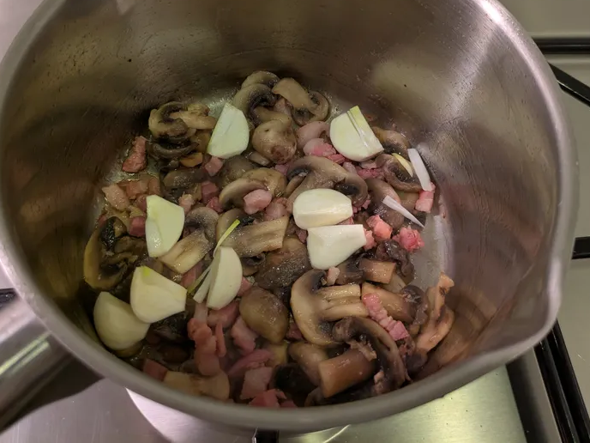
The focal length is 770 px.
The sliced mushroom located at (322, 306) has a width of 0.03 m.
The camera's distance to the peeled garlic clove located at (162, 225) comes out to 0.33 m.
